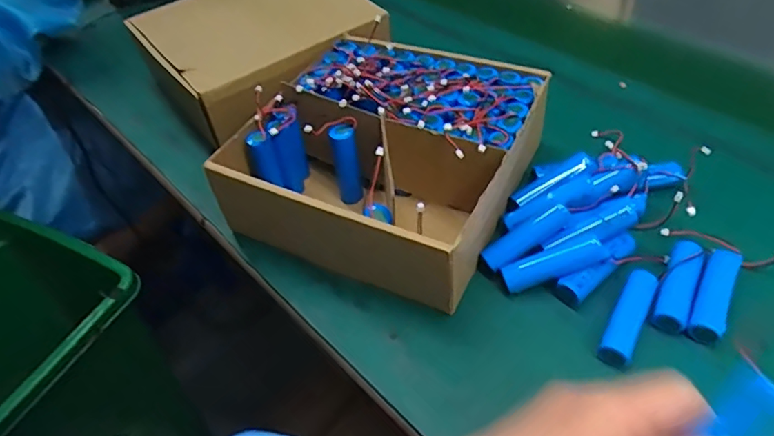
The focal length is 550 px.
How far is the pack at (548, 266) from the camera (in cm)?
36.8
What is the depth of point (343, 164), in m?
0.424
